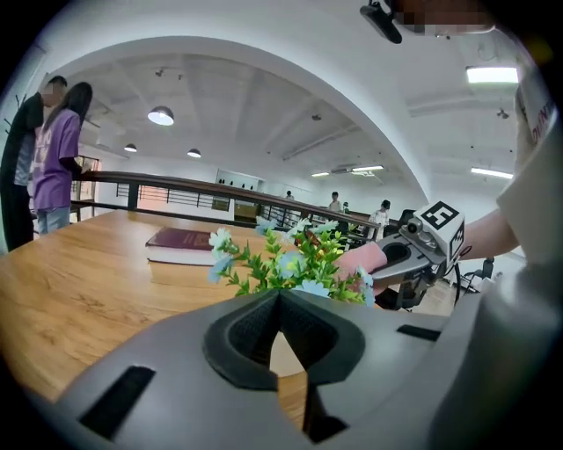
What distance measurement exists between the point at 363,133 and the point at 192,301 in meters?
4.356

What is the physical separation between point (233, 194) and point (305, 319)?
0.858m

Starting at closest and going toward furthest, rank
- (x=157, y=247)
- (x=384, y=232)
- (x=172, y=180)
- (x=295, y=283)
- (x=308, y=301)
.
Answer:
(x=308, y=301) → (x=295, y=283) → (x=157, y=247) → (x=172, y=180) → (x=384, y=232)

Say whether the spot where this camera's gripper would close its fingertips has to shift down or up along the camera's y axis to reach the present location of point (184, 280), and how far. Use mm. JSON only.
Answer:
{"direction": "down", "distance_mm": 63}

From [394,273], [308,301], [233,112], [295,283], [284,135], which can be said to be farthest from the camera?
[284,135]

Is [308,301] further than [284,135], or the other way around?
[284,135]

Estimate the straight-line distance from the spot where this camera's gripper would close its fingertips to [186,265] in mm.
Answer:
297

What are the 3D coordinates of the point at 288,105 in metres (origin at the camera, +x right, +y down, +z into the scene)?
(0.266, -3.065, 2.711)

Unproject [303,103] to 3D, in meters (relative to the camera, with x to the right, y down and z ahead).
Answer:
(0.610, -2.952, 2.499)

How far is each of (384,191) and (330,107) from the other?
353.8 centimetres

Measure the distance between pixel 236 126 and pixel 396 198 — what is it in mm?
6280

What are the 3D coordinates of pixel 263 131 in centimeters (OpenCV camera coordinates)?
(-54.7, -341.6, 420.6)

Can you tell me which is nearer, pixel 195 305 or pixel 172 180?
pixel 195 305

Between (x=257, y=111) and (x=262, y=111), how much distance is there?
0.571 ft

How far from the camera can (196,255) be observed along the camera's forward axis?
295 millimetres

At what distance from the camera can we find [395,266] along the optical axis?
0.156 meters

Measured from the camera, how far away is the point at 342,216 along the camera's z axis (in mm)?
1243

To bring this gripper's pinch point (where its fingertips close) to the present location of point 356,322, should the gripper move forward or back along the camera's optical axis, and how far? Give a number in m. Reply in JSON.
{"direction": "back", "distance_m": 0.057}

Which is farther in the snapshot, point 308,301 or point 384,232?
point 384,232

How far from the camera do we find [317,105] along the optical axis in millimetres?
2448

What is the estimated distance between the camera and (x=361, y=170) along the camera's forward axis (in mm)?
4051

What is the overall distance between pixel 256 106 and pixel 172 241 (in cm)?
427.6

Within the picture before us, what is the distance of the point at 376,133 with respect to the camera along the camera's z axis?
1.235m

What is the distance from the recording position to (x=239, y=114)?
3359mm

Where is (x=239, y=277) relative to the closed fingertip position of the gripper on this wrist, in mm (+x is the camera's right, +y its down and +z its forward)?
(-104, 75, 199)

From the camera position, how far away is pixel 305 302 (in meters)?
0.080

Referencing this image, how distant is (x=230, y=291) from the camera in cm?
25.0
